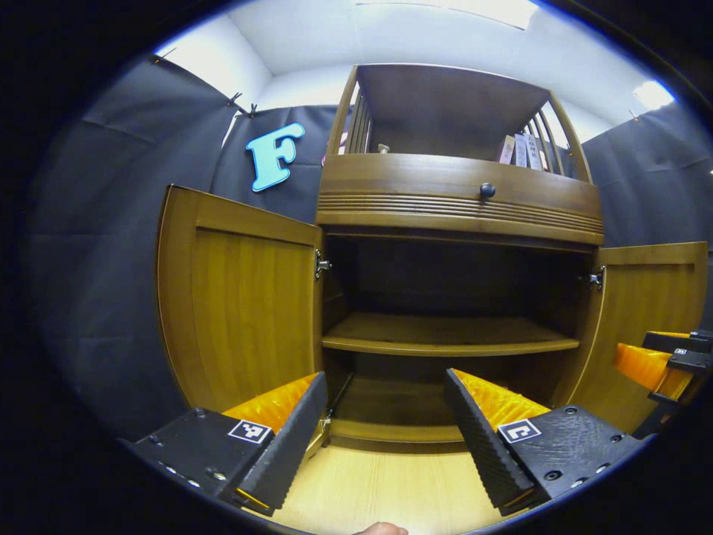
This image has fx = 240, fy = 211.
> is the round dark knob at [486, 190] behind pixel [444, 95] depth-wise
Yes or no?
No
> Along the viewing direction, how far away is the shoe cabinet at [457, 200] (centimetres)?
32.5 cm.
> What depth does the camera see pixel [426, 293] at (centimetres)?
Pixel [426, 293] sits about 65.1 cm away.
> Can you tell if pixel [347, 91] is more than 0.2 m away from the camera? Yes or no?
Yes
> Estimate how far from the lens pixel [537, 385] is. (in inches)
It's about 15.9 in away.
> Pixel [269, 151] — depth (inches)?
Close to 30.9 in.
